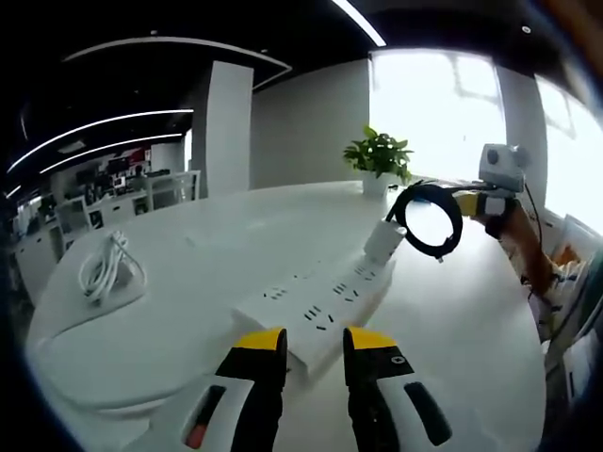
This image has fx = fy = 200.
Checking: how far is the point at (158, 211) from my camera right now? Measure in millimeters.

605

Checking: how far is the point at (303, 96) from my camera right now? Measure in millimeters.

2473

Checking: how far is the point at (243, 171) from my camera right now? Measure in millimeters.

2610

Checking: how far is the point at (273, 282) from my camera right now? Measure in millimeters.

231

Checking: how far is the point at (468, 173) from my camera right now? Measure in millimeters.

1475

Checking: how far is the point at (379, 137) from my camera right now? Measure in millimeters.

878

